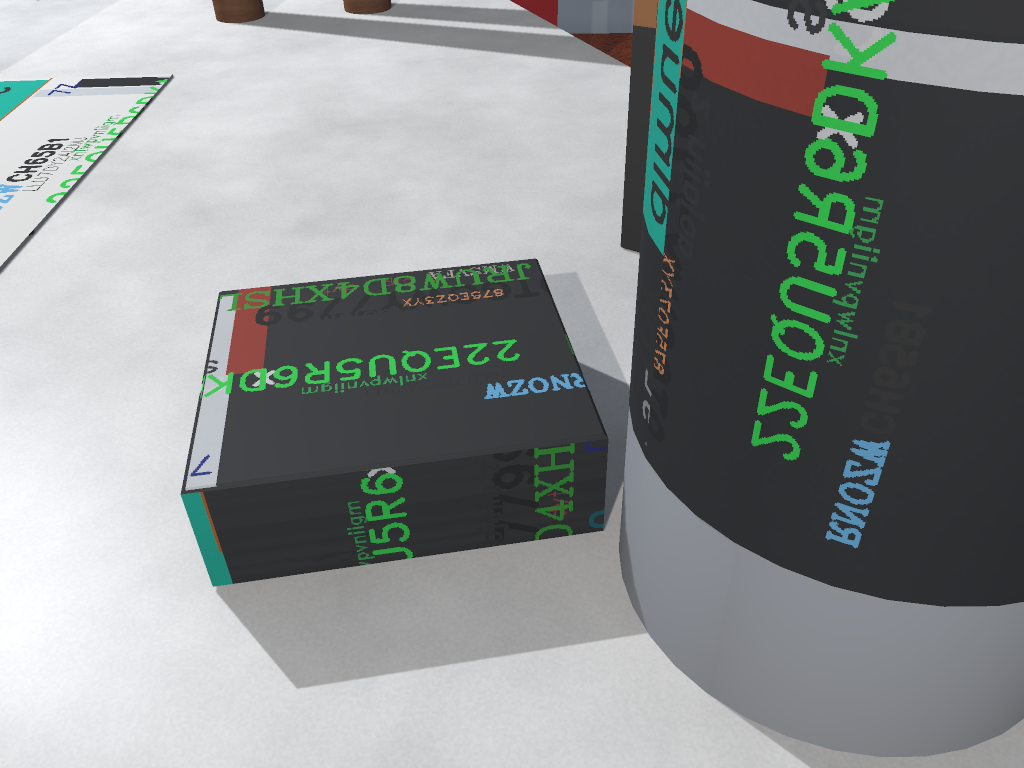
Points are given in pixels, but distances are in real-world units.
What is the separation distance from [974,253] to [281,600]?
142 millimetres

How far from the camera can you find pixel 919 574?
0.122 meters

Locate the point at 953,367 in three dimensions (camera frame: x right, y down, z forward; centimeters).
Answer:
(5.1, -0.2, 10.2)

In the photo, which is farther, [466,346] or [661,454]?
[466,346]

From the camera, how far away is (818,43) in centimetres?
9.1

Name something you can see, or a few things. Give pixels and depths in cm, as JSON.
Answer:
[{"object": "box", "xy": [390, 423], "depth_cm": 17.9}]

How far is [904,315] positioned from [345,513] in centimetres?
11.4

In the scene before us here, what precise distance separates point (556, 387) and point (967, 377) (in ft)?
0.316

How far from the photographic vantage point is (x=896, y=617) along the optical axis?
0.128 meters

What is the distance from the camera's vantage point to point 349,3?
1.776 feet

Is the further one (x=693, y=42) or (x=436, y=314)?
(x=436, y=314)

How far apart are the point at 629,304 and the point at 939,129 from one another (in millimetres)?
178

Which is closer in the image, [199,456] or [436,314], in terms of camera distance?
[199,456]

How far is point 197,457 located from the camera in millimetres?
172

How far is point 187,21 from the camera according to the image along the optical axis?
539 millimetres

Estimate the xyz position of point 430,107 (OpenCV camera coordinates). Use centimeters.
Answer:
(-3.8, -12.9, 40.8)

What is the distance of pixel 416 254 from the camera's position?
295 millimetres

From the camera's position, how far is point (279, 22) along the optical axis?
0.532 metres
